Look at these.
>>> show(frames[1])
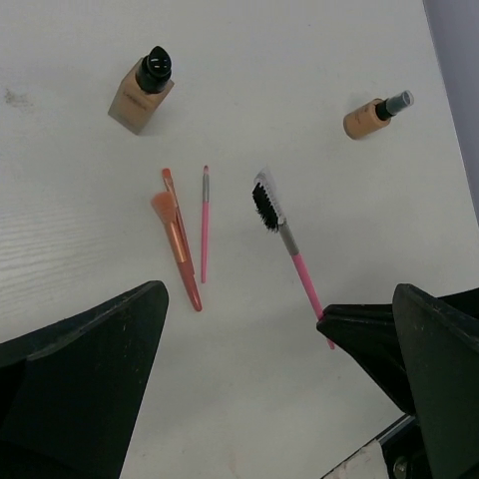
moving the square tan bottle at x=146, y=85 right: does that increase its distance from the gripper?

No.

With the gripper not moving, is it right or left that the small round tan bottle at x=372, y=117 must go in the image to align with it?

left

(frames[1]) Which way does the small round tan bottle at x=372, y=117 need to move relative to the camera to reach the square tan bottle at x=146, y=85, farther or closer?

closer

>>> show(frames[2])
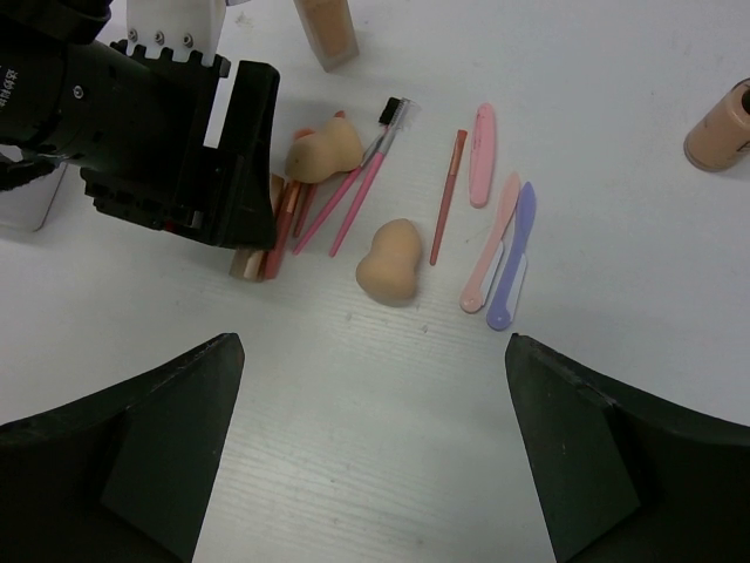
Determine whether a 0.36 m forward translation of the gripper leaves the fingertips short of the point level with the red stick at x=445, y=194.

No.

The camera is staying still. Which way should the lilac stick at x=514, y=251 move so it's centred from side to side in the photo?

left

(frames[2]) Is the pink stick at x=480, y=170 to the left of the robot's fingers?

No.

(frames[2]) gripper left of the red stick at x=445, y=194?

Yes.

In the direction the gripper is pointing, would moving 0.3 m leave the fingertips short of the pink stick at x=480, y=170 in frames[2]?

No.

